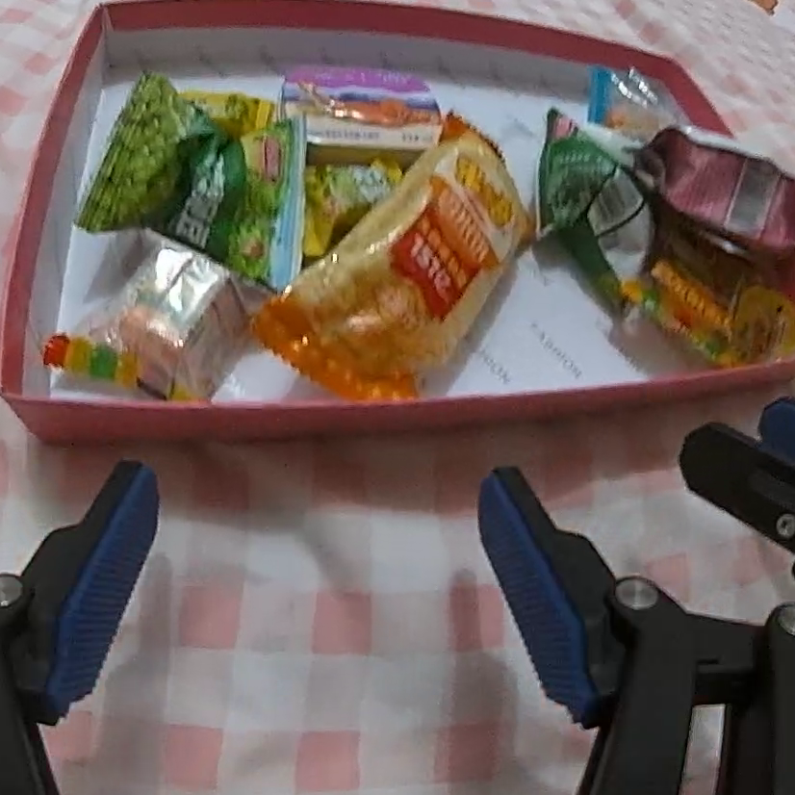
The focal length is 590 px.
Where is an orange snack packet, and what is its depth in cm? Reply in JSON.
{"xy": [378, 312], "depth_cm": 14.8}
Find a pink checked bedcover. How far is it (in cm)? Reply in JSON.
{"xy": [320, 721], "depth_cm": 12.0}
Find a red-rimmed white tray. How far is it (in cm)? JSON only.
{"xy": [544, 351], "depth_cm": 17.8}
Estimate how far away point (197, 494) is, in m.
0.146
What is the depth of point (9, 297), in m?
0.133
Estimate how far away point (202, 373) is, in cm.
15.2
